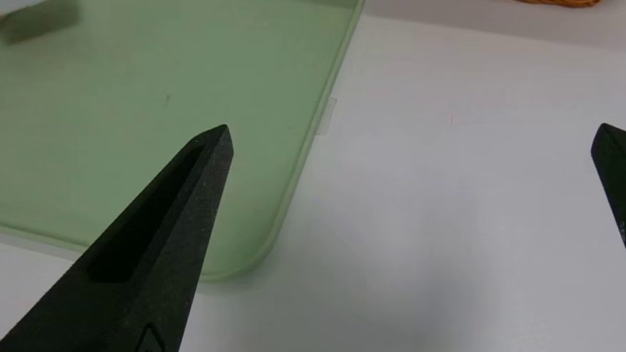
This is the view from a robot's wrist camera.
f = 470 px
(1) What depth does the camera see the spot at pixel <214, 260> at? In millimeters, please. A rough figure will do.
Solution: approximately 264 millimetres
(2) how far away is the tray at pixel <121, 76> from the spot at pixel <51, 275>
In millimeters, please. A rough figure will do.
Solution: approximately 141 millimetres
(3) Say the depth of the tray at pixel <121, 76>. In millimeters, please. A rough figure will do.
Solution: approximately 343 millimetres
